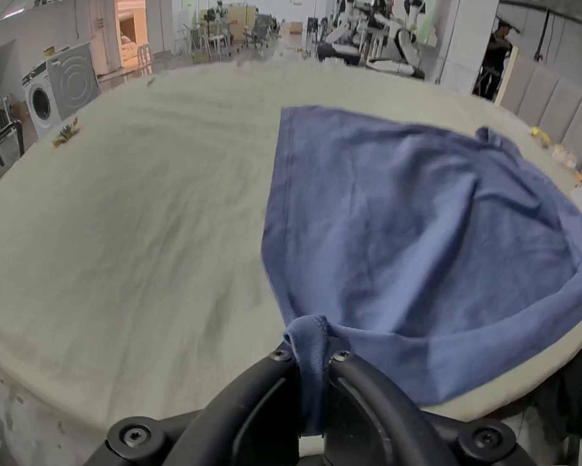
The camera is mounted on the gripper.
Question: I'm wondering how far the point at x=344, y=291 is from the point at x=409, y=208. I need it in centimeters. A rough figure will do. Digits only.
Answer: 12

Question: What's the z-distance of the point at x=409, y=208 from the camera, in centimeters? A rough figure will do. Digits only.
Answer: 22

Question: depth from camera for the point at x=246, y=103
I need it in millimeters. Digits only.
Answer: 421

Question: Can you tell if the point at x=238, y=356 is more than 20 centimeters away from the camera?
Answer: nope

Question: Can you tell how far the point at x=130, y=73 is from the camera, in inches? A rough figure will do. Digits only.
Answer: 152

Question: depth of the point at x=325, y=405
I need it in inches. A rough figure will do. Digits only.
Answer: 3

